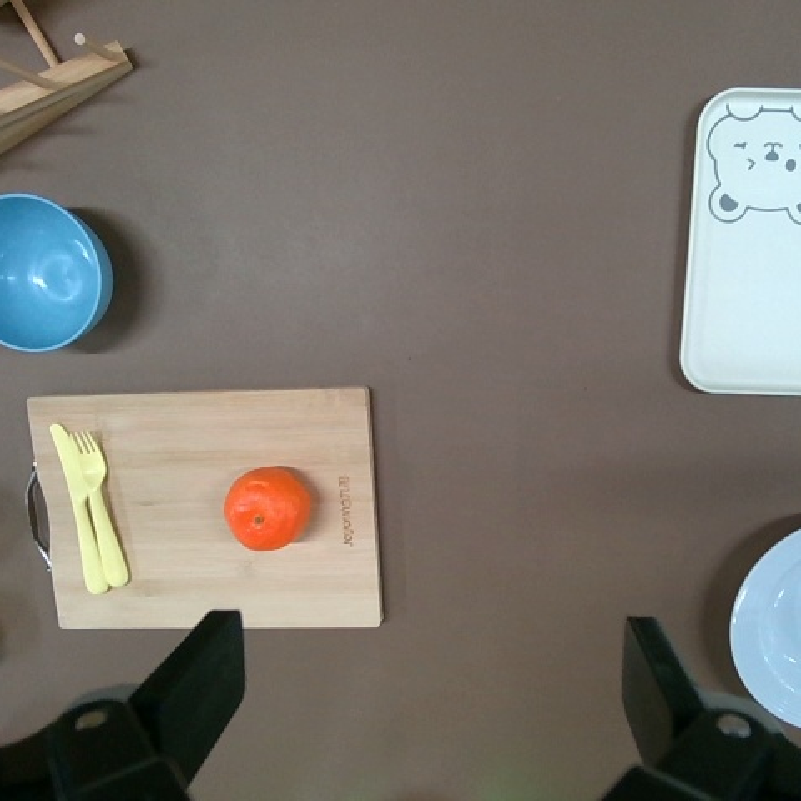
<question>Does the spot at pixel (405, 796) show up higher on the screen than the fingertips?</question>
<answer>No.</answer>
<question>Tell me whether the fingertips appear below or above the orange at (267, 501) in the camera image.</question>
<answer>Below.</answer>
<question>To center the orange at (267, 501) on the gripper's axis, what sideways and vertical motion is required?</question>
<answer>Left by 17.3 centimetres; down by 5.5 centimetres.</answer>
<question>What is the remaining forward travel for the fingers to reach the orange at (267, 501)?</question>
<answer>40.0 centimetres.</answer>
